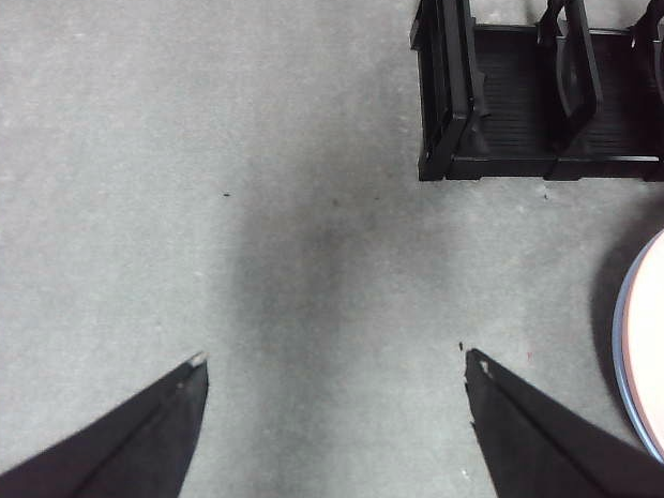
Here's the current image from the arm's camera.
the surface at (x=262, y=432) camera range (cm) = 28.7
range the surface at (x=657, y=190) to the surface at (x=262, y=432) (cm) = 31.5
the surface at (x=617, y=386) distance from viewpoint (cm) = 30.6
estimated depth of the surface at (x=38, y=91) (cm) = 34.4
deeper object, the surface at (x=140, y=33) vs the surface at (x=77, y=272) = surface at (x=140, y=33)
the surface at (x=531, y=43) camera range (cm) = 36.1
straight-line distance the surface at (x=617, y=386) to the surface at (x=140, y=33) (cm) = 40.8
